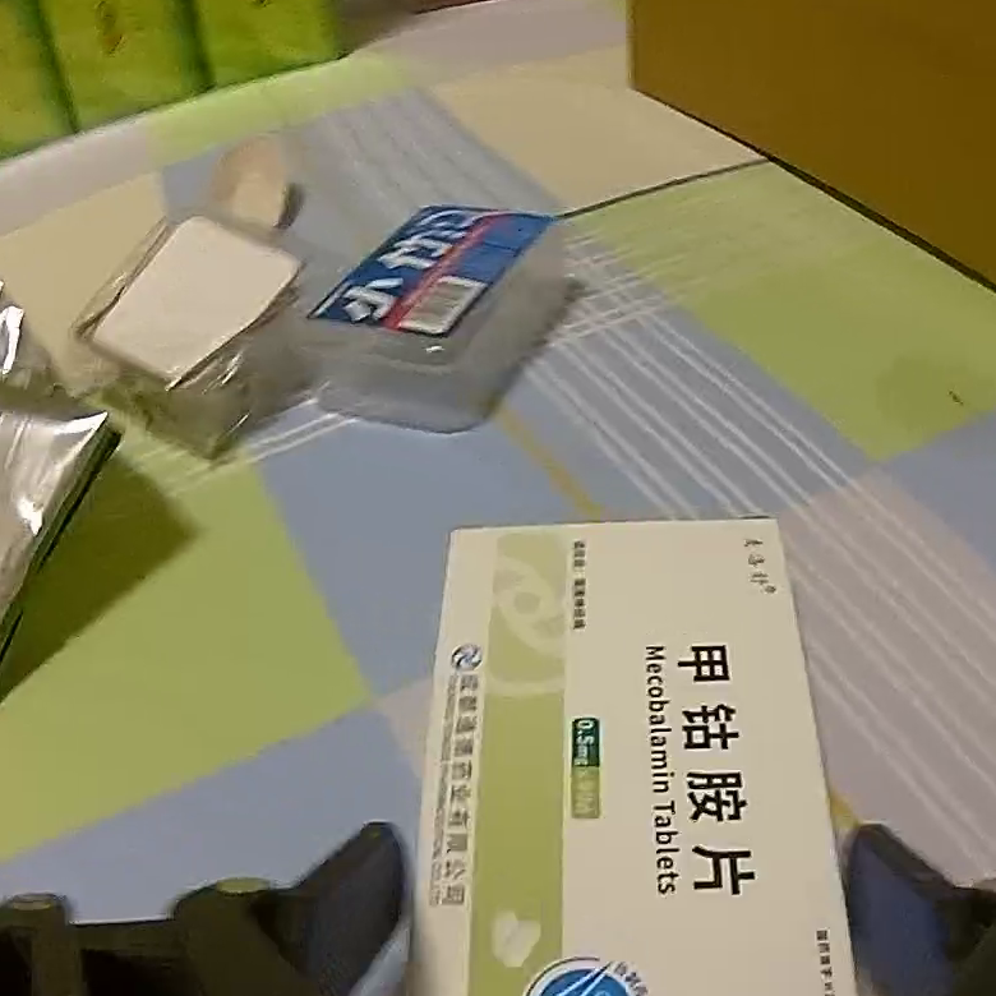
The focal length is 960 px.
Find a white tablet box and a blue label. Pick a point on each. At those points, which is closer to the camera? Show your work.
White tablet box: pixel (632, 805), depth ≈ 18.8 cm
Blue label: pixel (441, 310), depth ≈ 25.2 cm
Comparison: 18.8 < 25.2
Answer: white tablet box
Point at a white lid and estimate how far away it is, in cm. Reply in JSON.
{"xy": [190, 321], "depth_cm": 25.8}
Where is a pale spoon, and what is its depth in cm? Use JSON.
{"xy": [254, 183], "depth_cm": 34.3}
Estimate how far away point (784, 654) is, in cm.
21.2
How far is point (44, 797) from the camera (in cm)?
18.7
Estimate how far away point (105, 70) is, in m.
0.415
